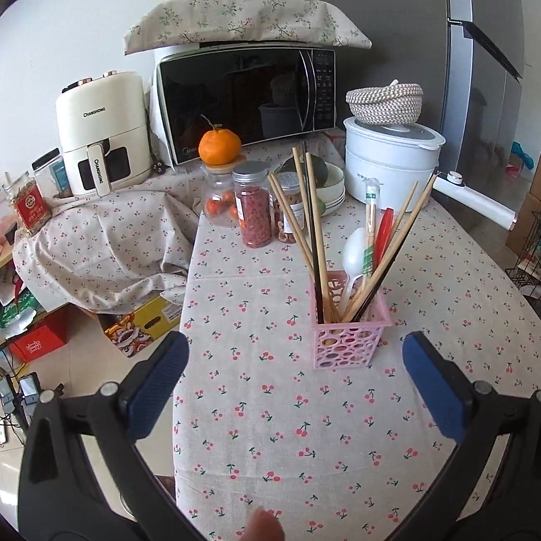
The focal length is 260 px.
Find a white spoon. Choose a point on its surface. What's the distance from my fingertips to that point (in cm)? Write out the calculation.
Where the fingertips would meet: pixel (294, 328), depth: about 13.1 cm
White spoon: pixel (355, 245), depth: about 26.0 cm
Ahead = object depth - fingertip depth = 26.0 - 13.1 = 12.9 cm
Right of the fingertips: about 6.3 cm
Down from the fingertips: about -5.2 cm
Total distance = sqrt(ahead^2 + right^2 + down^2) = sqrt(12.9^2 + 6.3^2 + (-5.2)^2) = 15.3 cm
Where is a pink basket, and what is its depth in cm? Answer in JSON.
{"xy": [339, 344], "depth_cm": 25.3}
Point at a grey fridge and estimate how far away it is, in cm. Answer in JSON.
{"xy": [473, 107], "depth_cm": 45.9}
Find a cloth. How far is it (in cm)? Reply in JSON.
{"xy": [339, 451], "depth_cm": 21.3}
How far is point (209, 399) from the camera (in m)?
0.262
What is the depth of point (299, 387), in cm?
27.6
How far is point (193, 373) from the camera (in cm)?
28.6
